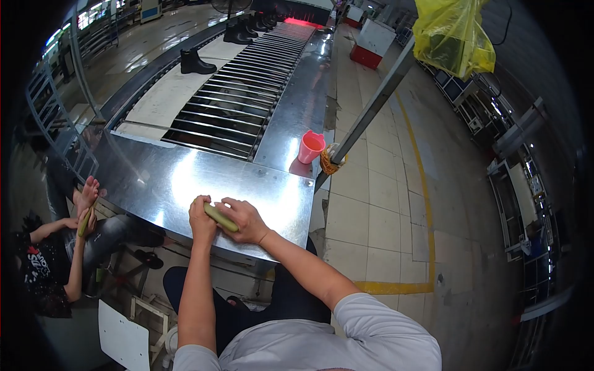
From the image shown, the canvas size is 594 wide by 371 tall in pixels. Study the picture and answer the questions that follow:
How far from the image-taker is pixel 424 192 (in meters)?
1.897

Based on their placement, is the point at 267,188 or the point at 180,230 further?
the point at 267,188

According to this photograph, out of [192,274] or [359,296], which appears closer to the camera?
[359,296]

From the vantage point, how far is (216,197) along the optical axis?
0.539 meters

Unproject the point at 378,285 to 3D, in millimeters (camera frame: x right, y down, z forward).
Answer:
(644, 775, 1322)

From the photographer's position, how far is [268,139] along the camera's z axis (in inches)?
27.54

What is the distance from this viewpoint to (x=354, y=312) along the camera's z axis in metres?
0.295

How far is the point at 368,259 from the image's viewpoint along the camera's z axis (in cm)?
138.8

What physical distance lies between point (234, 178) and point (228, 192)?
2.06 inches

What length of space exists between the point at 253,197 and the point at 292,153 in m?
0.226

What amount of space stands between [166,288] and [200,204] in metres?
0.362

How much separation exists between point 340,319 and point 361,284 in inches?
45.70

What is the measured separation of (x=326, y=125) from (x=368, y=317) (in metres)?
1.898

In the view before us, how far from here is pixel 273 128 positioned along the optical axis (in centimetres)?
72.3

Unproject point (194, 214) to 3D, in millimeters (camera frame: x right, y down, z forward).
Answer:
(-272, 61, 435)

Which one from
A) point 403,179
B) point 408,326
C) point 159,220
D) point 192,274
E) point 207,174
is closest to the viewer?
point 408,326

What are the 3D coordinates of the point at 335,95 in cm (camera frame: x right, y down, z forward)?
(46.8, -125.8, 224.3)

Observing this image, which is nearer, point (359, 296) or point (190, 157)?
point (359, 296)

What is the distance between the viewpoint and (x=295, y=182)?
2.089 ft

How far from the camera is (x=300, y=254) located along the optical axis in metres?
0.448

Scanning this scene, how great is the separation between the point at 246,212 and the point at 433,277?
6.681 ft

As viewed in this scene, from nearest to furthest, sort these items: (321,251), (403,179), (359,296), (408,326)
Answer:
(408,326), (359,296), (321,251), (403,179)

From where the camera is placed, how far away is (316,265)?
1.375ft
